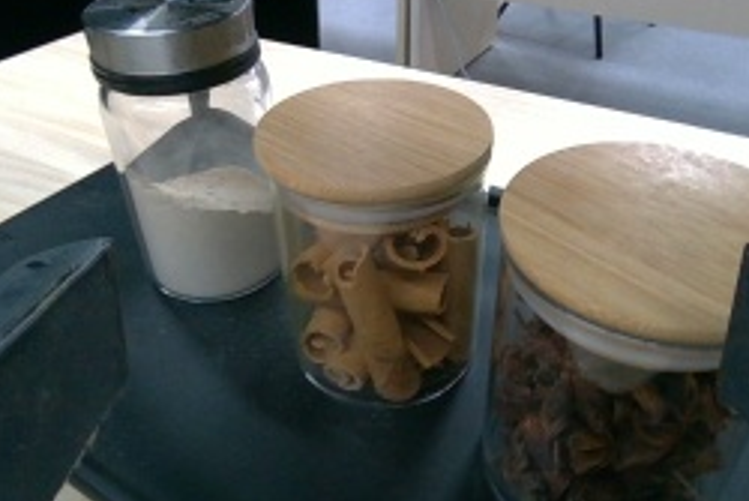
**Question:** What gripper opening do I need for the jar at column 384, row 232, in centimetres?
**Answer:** 5.8 cm

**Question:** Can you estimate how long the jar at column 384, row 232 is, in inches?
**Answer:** 4.0 in

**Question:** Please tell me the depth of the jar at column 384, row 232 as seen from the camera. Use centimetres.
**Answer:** 17.0 cm

